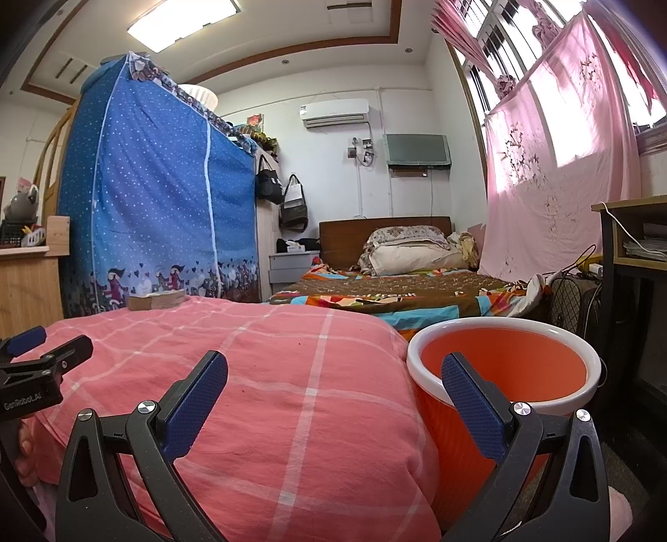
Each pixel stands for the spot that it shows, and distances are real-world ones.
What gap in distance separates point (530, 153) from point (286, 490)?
1.722 metres

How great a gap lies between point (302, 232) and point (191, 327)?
8.489 ft

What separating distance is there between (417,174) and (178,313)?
110.50 inches

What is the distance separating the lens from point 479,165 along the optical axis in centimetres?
173.2

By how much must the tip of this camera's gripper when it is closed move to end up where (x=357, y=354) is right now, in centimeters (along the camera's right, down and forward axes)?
(2.9, 4.7, 14.3)

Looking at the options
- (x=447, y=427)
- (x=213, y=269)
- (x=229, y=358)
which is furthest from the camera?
(x=213, y=269)

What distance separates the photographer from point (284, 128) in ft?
9.080

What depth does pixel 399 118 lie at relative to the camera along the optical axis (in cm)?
255.1

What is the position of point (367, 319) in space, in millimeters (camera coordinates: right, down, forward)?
(63, 70, 437)

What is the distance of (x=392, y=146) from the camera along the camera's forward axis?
8.284ft

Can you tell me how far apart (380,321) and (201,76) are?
397.2cm

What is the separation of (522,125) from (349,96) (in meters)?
2.267

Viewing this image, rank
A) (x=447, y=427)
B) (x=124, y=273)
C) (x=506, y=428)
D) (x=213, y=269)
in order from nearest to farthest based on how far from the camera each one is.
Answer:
(x=506, y=428) < (x=447, y=427) < (x=124, y=273) < (x=213, y=269)

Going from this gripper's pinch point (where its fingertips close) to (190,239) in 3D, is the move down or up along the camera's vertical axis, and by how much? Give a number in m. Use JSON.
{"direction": "up", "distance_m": 0.238}

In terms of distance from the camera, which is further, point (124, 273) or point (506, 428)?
point (124, 273)

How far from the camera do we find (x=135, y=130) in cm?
73.7

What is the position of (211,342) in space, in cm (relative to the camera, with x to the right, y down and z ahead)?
(-13.7, 7.4, 26.8)

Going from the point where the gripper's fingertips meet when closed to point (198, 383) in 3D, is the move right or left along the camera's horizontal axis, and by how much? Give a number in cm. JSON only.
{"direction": "left", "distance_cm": 5.2}

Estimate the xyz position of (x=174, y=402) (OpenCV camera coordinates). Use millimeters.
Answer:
(-54, 43, 69)

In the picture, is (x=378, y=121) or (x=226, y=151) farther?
(x=378, y=121)

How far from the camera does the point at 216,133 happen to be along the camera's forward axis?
4.620 ft

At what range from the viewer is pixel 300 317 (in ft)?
1.281

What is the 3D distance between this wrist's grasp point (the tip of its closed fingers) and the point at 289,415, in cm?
9.1

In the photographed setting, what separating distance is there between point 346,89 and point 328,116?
22.30 inches

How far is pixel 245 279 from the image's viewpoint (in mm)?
1800

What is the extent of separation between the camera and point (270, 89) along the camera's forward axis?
2.739m

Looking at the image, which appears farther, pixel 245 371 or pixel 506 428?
pixel 245 371
